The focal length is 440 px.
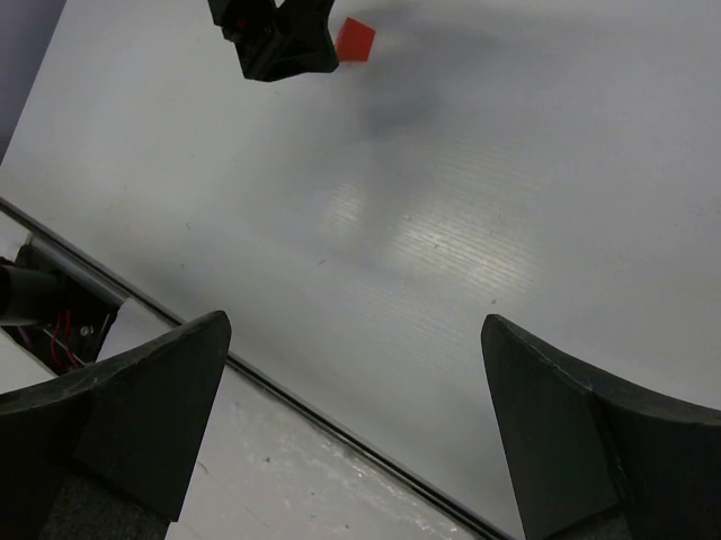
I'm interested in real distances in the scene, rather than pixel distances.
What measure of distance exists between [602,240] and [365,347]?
185 millimetres

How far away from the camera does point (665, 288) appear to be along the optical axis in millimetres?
269

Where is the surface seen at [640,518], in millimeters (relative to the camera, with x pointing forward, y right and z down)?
(66, 41, 38)

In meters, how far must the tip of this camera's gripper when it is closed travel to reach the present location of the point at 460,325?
0.18

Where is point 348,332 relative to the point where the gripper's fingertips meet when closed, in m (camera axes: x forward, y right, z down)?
(0.205, -0.012, 0.033)

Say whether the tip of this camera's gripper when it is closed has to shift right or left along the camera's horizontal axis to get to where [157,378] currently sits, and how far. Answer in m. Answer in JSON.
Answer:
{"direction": "left", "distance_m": 0.043}

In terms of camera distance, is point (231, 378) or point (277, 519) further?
point (231, 378)

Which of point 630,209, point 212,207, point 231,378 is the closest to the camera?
point 630,209

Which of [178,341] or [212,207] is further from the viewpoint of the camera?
[212,207]

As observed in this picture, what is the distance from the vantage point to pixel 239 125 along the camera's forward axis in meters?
0.44

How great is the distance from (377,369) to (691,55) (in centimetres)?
30.0

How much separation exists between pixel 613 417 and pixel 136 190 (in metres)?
0.52

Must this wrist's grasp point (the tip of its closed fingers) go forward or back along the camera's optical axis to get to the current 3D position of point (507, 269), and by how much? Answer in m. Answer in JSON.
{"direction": "forward", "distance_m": 0.161}

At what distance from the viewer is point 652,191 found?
0.916ft

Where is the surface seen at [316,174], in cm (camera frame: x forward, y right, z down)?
(38.9, -4.8, -8.1)

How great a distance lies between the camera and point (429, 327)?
1.074 ft

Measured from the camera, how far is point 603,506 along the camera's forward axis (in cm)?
7.2

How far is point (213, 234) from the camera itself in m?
0.43

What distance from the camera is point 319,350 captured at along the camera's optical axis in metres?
0.36

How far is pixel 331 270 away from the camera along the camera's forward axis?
369 millimetres

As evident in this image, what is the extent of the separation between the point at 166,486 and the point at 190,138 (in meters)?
0.43

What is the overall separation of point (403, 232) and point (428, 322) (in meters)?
0.07

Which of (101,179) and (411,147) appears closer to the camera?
(411,147)

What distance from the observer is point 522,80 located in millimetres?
325

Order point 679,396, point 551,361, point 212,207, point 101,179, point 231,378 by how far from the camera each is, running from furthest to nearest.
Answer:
point 101,179, point 212,207, point 231,378, point 679,396, point 551,361

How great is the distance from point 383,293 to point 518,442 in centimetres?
23.8

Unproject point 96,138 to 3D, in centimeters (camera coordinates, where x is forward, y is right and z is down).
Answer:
(53.1, -33.3, -15.5)
